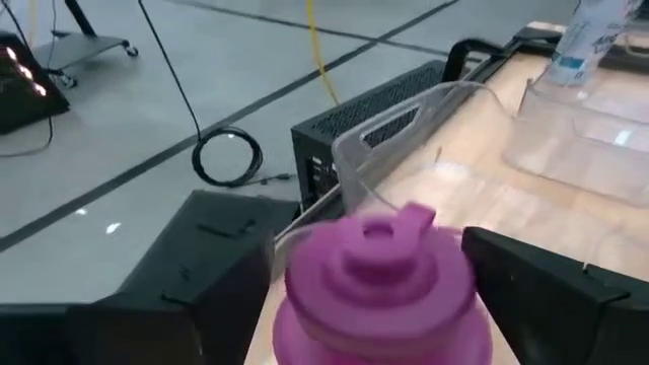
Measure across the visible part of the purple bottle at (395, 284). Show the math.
True size ≈ 5.3 cm
Opposite edges: (286, 284), (474, 284)
Size in the image = 474 − 286 = 188 px
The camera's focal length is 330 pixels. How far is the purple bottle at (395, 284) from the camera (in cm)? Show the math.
Distance = focal length × true size ÷ size in the image = 330 × 5.3 ÷ 188 = 9.3 cm
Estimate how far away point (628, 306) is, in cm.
5.4
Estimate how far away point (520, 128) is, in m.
0.358
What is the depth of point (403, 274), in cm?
8.9
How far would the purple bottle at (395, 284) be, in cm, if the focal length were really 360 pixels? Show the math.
Distance = focal length × true size ÷ size in the image = 360 × 5.3 ÷ 188 = 10.1 cm
